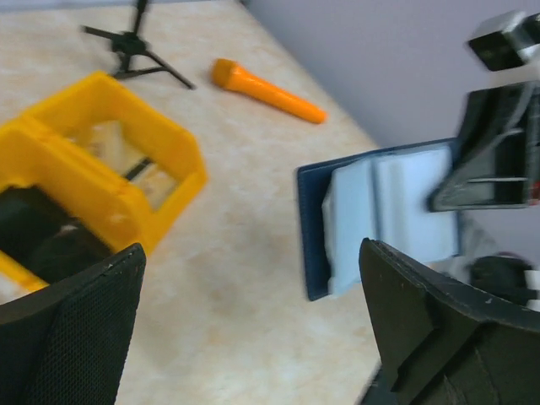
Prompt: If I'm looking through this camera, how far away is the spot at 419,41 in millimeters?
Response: Approx. 711 millimetres

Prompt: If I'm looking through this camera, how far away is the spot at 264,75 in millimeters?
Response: Approx. 728 millimetres

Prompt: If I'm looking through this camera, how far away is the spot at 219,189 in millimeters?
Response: Approx. 515 millimetres

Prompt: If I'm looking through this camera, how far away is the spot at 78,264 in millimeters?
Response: Approx. 361 millimetres

